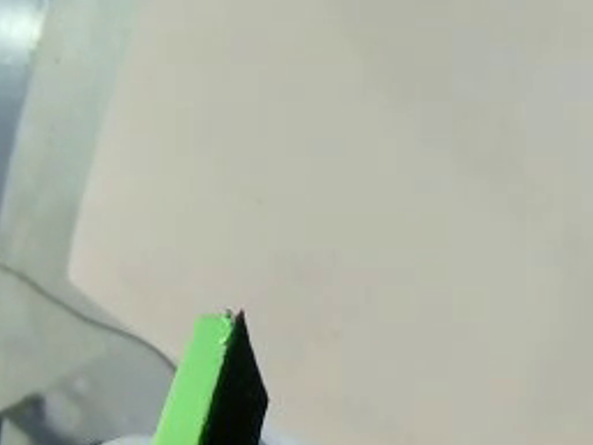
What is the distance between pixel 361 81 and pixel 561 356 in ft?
0.64

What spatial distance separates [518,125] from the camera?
435mm

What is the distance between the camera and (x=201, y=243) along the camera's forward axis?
55.6 cm

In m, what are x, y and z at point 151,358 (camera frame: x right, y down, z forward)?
(-0.324, 0.301, 1.823)

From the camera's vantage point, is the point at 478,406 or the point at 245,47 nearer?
the point at 478,406

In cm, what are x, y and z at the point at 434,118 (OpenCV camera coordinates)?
(7.7, -5.8, 46.0)

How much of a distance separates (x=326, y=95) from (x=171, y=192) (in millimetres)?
136

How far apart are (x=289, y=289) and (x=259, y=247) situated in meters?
0.03

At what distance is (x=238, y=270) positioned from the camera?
1.778 feet

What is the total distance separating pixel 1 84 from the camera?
2.02 meters

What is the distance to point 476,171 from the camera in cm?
45.0

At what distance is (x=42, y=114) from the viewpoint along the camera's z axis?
1.93 metres

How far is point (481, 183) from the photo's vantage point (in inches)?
17.67

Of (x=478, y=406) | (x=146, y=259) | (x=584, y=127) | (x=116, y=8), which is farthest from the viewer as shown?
(x=116, y=8)

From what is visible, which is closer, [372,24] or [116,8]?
[372,24]

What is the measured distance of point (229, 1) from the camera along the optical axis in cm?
52.9

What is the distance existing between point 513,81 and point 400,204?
0.10 metres

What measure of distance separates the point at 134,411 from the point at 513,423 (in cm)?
153.7

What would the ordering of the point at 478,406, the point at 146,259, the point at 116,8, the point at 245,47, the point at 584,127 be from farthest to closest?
the point at 116,8 > the point at 146,259 > the point at 245,47 > the point at 478,406 > the point at 584,127

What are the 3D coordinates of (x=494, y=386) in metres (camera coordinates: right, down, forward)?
(0.108, 0.094, 0.456)

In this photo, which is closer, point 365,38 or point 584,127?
point 584,127

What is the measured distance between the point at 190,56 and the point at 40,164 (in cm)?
150.7

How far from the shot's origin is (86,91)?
184.7cm
